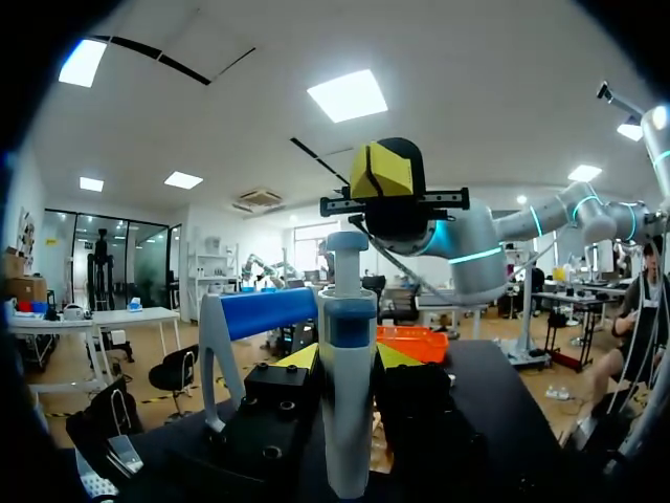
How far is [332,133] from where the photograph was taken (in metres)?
2.284

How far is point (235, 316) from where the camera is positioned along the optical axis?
0.978 ft

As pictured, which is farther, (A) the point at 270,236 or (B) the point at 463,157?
(A) the point at 270,236

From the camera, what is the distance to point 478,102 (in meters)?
1.470

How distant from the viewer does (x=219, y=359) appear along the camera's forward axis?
25.1 centimetres

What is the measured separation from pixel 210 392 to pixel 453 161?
3564mm

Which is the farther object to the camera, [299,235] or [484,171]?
[299,235]

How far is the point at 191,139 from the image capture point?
1887mm

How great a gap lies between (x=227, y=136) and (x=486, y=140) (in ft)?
10.443

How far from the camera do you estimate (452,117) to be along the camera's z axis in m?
1.824

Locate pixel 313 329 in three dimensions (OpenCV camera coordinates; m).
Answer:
(-0.437, 0.897, 2.877)

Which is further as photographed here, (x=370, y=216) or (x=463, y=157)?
(x=463, y=157)

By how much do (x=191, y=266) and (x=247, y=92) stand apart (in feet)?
12.462

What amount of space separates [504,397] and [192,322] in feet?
16.578

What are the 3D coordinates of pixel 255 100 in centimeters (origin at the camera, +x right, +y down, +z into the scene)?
(-84.9, -153.2, 155.2)

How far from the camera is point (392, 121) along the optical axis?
2024mm

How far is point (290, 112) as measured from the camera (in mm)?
1826
